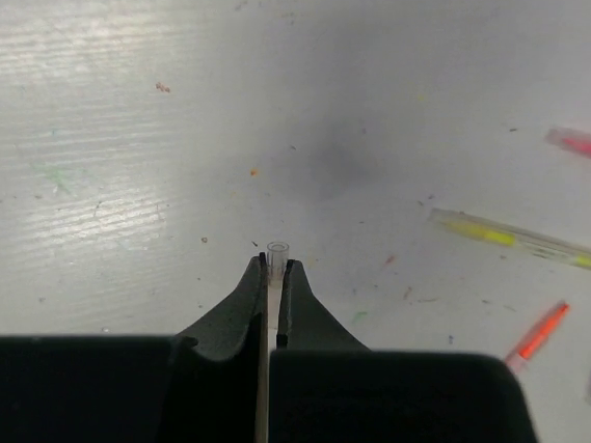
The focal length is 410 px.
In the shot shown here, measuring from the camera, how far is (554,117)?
21.5 cm

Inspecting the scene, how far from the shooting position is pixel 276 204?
0.682ft

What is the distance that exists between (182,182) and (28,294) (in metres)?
0.10

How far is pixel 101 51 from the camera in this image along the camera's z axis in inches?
6.66

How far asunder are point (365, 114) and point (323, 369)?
0.18 m

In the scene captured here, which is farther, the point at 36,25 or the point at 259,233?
the point at 259,233

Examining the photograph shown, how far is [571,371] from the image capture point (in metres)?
0.29

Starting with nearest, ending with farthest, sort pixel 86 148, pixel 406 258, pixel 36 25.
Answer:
pixel 36 25, pixel 86 148, pixel 406 258

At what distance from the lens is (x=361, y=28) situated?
18.3cm

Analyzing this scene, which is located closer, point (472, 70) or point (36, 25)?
point (36, 25)

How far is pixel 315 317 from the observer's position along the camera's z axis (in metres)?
0.09

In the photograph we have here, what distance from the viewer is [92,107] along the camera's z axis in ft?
0.58

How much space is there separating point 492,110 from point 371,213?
3.22 inches

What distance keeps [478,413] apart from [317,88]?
0.578 ft

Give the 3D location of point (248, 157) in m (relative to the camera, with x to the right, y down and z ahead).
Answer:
(-0.023, -0.031, 0.196)

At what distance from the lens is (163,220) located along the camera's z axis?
201 mm

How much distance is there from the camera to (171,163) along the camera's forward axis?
19.2 cm

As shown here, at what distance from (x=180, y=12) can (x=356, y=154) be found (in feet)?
0.34

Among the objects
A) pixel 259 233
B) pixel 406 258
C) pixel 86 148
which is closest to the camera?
pixel 86 148

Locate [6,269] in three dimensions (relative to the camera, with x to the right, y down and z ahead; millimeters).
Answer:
(-141, 23, 197)

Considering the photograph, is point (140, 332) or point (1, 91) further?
point (140, 332)

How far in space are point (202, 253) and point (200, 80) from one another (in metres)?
0.09

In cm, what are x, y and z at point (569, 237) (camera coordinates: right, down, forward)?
(16.9, 1.0, 24.7)
